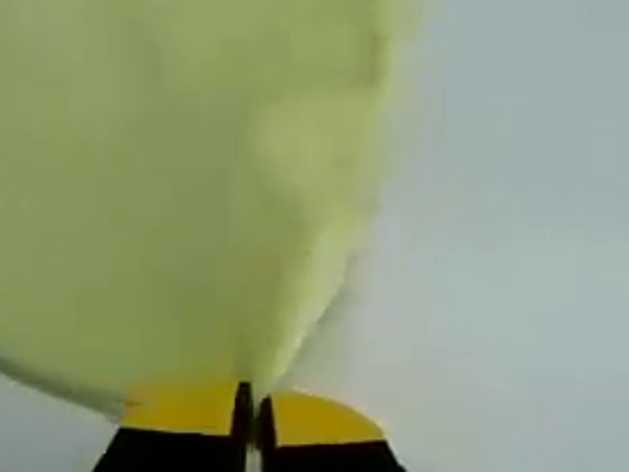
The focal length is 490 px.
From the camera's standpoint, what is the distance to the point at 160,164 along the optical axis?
0.165m

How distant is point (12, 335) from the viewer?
141 millimetres

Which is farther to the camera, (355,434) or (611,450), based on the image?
(611,450)

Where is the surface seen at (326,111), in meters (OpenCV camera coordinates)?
(0.005, -0.045, 0.171)

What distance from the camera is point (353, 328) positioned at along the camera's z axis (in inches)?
5.69

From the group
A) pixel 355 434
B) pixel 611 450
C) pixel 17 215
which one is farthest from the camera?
pixel 17 215

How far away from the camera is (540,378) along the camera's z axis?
13.7 cm

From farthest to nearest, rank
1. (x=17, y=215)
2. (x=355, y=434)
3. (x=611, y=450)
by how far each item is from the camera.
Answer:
1. (x=17, y=215)
2. (x=611, y=450)
3. (x=355, y=434)

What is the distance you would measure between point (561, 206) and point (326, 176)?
85 millimetres

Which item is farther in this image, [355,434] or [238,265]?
[238,265]

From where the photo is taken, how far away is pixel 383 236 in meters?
0.155

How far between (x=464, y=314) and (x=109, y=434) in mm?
114

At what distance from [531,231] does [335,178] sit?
7.0 cm

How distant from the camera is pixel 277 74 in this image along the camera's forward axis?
17.7 cm

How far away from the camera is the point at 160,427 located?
9.0 centimetres

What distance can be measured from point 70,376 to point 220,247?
0.065 metres

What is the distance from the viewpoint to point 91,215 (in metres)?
0.158

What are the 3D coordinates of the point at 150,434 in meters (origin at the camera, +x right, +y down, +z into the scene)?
(-0.031, 0.040, 0.087)

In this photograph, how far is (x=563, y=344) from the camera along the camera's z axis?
141 mm

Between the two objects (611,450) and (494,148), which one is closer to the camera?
(611,450)

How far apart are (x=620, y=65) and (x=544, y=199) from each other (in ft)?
0.293

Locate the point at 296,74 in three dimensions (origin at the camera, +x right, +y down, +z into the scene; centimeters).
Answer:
(-0.6, -6.1, 17.7)

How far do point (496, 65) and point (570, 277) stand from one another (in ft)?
0.294
